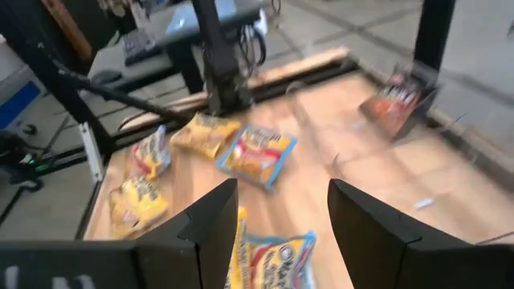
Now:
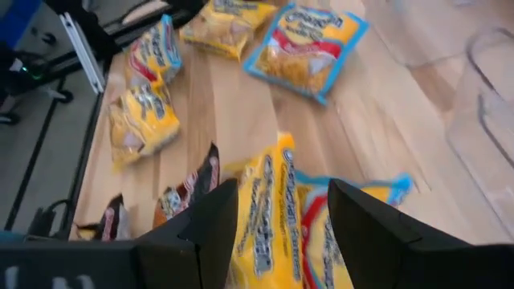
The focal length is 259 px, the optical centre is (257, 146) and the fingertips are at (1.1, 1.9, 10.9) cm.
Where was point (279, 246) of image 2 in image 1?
[235, 276]
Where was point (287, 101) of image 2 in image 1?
[245, 188]
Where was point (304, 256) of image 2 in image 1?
[251, 284]
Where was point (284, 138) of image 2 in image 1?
[241, 211]
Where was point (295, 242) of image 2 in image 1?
[245, 276]
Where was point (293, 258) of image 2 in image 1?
[244, 285]
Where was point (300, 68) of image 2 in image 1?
[255, 166]
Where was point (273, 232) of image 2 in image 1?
[231, 267]
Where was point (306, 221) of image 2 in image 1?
[253, 263]
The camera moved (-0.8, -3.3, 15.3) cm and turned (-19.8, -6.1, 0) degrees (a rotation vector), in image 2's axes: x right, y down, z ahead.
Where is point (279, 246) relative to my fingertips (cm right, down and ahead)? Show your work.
In image 1: (235, 276)
Lens distortion: small
Without the rotation = (235, 276) rotated by (19.8, 6.1, 0) degrees = (264, 177)
Parallax in y = 177 - 246 = -69 px
Pixels from centre = 177 - 146 = 31 px
Depth = (focal length * move down - pixels from centre * move ahead) / parallax = (259 * (-3.3) - 31 * 15.3) / (-69) = (-854.7 - 474.3) / (-69) = -1329 / (-69) = 19.3 cm
Right of the camera = (x - centre x) * depth / focal length = (279 - 257) * 19.3 / 259 = 1.6 cm
Down from the camera = (y - centre y) * depth / focal length = (246 - 146) * 19.3 / 259 = 7.5 cm
Offset = (right, down, depth) - fingertips = (1.6, 7.5, 19.3) - (1.1, 1.9, 10.9) = (0.5, 5.6, 8.4) cm
Between the fingers? no
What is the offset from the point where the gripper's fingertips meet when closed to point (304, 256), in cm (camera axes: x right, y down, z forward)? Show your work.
In image 1: (251, 284)
Lens distortion: small
Without the rotation = (251, 284) rotated by (19.8, 6.1, 0) degrees = (278, 184)
Parallax in y = 184 - 256 = -72 px
Pixels from centre = 184 - 146 = 38 px
Depth = (focal length * move down - pixels from centre * move ahead) / parallax = (259 * (-3.3) - 38 * 15.3) / (-72) = (-854.7 - 581.4) / (-72) = -1436.1 / (-72) = 19.9 cm
Right of the camera = (x - centre x) * depth / focal length = (304 - 257) * 19.9 / 259 = 3.6 cm
Down from the camera = (y - centre y) * depth / focal length = (256 - 146) * 19.9 / 259 = 8.5 cm
Offset = (right, down, depth) - fingertips = (3.6, 8.5, 19.9) - (1.1, 1.9, 10.9) = (2.5, 6.6, 9.0) cm
Between the fingers? no
